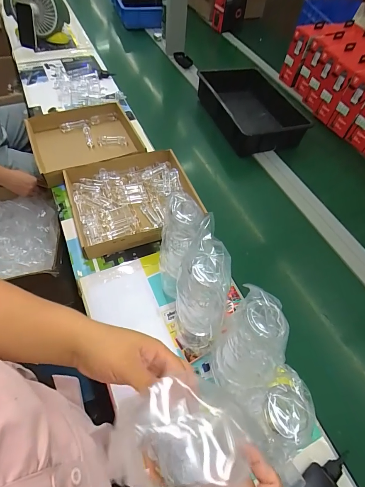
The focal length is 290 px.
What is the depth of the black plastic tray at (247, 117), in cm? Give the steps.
Edges: (204, 70), (286, 149)
Physical size: about 42.0 cm
Apparent size = sqrt((286 - 204)^2 + (149 - 70)^2) = 114 px
Depth = focal length * physical size / apparent size = 290 * 42.0 / 114 = 106.8 cm
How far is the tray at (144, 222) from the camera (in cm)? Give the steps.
Edges: (73, 220), (196, 191)
Physical size: about 34.6 cm
Apparent size = sqrt((196 - 73)^2 + (220 - 191)^2) = 126 px
Depth = focal length * physical size / apparent size = 290 * 34.6 / 126 = 79.6 cm
